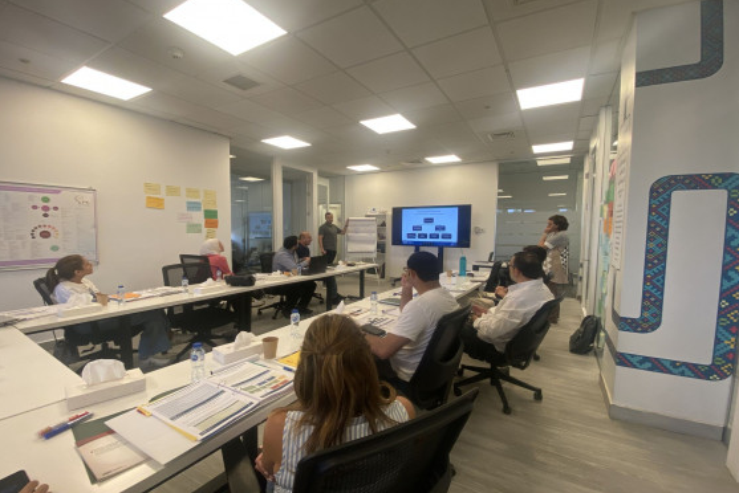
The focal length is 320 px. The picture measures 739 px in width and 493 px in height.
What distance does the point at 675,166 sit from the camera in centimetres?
215

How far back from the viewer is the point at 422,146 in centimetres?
576

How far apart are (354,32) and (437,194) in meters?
5.52

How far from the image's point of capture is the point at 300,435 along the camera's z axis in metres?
0.81

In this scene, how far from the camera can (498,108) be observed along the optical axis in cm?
394

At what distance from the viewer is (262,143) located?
220 inches

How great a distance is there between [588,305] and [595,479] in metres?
3.22

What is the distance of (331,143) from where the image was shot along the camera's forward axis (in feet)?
18.2

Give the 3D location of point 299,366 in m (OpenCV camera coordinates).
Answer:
(-0.20, 0.34, 0.88)

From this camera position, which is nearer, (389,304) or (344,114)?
(389,304)

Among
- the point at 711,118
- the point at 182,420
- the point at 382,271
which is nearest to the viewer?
the point at 182,420

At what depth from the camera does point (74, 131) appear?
3.61 metres

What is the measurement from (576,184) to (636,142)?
7.25 metres

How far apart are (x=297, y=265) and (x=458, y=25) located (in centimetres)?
355

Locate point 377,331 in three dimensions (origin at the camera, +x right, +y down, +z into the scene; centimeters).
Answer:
(5, 52, 193)

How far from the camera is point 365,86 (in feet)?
11.0

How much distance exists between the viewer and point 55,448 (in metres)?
0.95

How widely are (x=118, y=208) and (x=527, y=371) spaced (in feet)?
16.9

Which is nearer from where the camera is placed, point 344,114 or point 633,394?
point 633,394

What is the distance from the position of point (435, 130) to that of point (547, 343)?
330 cm

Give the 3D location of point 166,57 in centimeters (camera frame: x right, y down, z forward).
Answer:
(-179, -167, 276)

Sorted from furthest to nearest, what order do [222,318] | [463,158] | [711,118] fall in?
1. [463,158]
2. [222,318]
3. [711,118]

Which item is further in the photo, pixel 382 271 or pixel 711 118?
pixel 382 271
